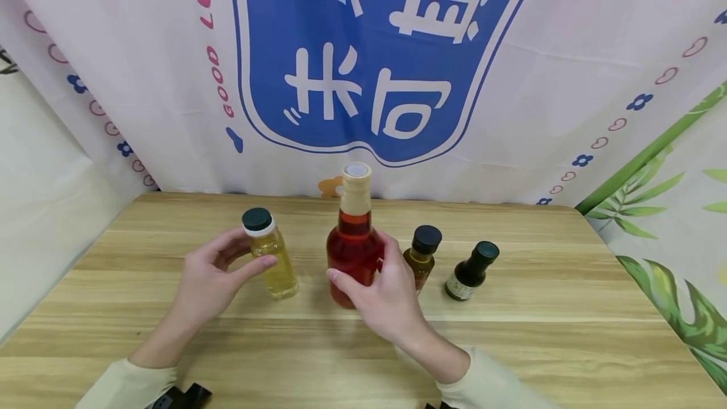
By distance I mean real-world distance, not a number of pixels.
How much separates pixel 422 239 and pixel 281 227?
0.33m

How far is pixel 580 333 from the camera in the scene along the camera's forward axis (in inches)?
16.99

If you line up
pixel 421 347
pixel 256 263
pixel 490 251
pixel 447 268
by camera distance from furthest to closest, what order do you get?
pixel 447 268
pixel 490 251
pixel 256 263
pixel 421 347

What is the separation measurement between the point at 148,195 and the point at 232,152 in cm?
24.7

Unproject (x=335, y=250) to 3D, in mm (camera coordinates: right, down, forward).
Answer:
(-44, 61, 335)

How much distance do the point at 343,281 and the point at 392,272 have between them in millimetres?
63

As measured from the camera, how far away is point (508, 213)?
2.065ft

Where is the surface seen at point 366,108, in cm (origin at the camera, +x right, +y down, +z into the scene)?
(-0.9, -18.6, 47.0)

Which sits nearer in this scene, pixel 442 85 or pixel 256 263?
pixel 256 263

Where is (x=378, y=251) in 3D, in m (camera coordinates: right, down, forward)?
(0.008, 0.065, 0.346)

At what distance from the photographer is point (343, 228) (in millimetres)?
308

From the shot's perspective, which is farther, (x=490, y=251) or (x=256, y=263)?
(x=490, y=251)

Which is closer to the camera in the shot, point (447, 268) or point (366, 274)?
point (366, 274)

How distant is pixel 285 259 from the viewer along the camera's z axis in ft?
1.21

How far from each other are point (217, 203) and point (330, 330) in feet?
1.29

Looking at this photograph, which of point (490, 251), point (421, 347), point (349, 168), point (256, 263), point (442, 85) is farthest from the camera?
point (442, 85)

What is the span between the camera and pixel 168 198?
0.59 m

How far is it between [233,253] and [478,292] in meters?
0.40

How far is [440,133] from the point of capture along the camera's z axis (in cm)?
50.6

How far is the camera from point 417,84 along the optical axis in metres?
0.40

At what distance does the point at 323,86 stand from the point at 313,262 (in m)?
0.33

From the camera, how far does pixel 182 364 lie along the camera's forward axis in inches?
14.35

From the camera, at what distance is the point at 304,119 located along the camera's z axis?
459 millimetres
